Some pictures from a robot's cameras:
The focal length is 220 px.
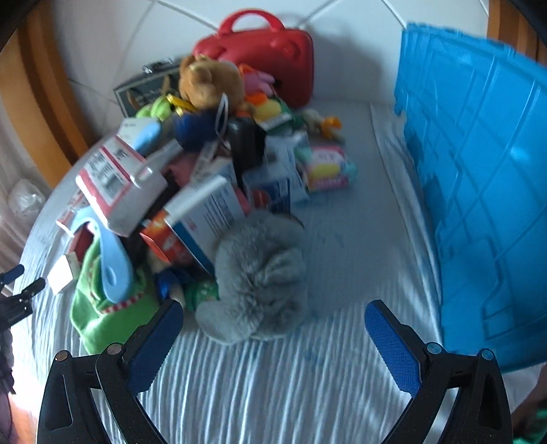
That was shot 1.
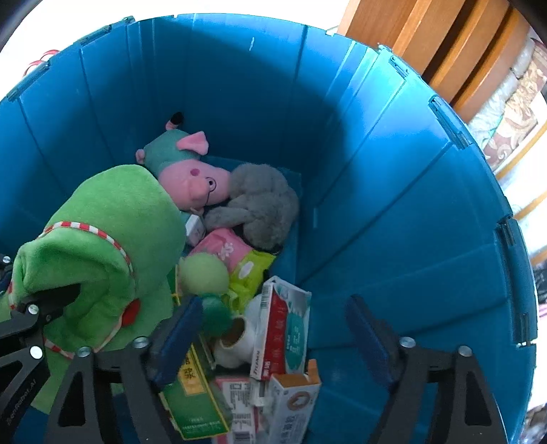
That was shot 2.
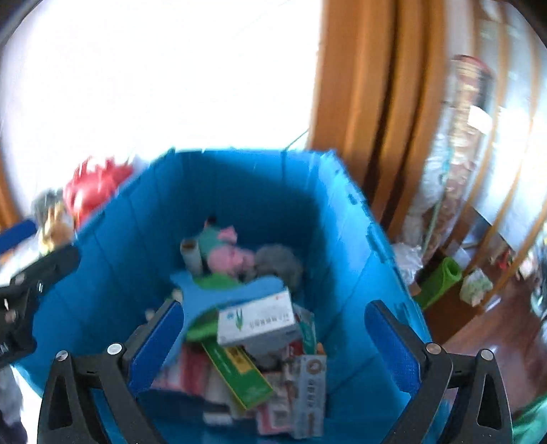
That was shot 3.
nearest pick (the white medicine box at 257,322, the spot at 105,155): the white medicine box at 257,322
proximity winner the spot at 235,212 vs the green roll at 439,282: the spot at 235,212
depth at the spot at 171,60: 0.550m
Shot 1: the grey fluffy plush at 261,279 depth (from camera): 0.186m
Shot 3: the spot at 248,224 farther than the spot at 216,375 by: 0.287m
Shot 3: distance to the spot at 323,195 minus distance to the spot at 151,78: -0.118m
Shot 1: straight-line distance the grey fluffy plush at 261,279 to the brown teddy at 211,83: 0.275m
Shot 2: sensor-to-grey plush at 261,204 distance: 0.298m
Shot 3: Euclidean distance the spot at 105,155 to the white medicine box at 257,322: 0.761m
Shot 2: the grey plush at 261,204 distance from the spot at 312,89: 0.189m
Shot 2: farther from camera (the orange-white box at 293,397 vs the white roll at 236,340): the white roll
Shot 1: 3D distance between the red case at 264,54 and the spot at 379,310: 0.480m
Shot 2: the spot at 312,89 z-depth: 0.280m
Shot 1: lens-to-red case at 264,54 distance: 0.360m
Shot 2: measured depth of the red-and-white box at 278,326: 0.195m
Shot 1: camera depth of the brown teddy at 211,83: 0.264m
